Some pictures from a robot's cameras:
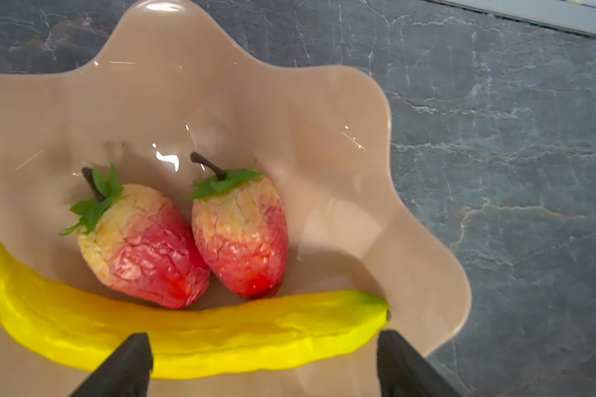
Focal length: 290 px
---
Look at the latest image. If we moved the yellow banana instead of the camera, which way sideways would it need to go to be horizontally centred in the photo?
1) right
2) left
1
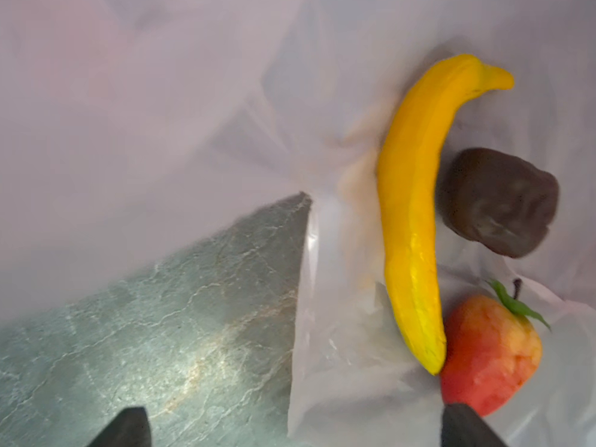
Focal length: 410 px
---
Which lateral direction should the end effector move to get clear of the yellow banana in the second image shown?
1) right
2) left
2
